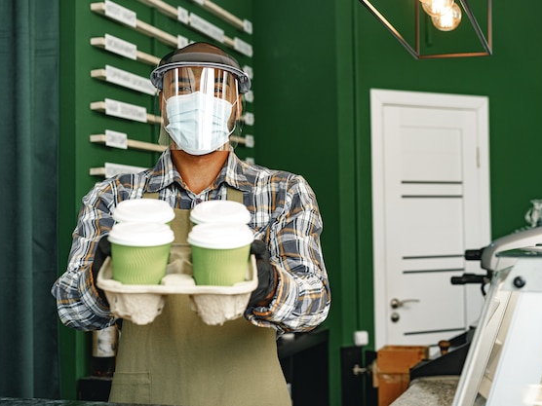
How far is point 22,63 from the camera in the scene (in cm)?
269

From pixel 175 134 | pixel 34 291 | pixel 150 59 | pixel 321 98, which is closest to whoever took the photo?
pixel 175 134

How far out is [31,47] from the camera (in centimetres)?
279

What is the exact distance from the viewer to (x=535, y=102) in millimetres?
4756

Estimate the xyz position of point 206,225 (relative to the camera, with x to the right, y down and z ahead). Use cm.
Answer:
(-11, 4, 123)

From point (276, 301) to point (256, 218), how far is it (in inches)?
13.8

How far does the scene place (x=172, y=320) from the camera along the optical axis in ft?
5.45

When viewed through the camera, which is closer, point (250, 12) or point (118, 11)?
point (118, 11)

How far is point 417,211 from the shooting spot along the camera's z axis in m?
4.45

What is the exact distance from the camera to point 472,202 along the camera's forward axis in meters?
4.54

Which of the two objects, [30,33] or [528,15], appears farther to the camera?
[528,15]

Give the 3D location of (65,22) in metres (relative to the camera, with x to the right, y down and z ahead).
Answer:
(-0.83, -0.73, 2.89)

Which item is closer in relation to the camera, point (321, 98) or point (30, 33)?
point (30, 33)

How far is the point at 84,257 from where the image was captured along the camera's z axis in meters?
1.55

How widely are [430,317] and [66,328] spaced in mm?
2398

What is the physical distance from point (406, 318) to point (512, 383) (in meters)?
3.09

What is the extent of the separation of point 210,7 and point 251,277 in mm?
2904

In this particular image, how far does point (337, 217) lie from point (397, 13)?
137 cm

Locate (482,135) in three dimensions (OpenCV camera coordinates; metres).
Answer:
(1.36, -0.43, 4.59)

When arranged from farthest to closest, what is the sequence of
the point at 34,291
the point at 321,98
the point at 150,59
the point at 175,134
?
1. the point at 321,98
2. the point at 150,59
3. the point at 34,291
4. the point at 175,134

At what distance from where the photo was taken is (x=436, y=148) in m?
4.49

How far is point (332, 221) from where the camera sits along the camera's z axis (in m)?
4.20

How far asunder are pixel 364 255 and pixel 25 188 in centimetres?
222
